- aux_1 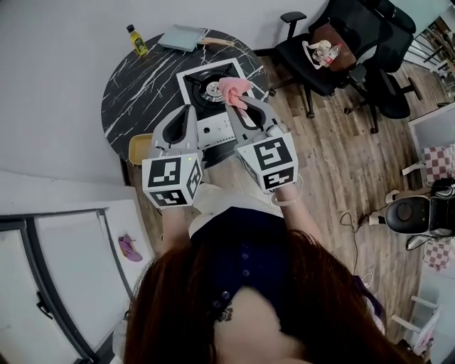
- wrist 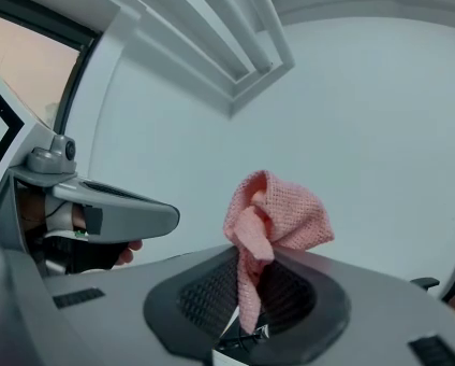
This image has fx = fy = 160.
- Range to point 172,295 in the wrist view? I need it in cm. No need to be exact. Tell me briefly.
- Maybe 6 cm.
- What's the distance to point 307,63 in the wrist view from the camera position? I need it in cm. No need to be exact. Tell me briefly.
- 92 cm, roughly.
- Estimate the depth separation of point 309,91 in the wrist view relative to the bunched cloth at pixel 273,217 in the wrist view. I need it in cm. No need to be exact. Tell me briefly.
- Point 309,91 in the wrist view is farther by 82 cm.
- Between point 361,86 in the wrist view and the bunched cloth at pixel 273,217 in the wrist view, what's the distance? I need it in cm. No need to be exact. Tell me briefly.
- Roughly 121 cm.
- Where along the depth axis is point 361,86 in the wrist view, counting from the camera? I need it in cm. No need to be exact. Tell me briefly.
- Its depth is about 72 cm.
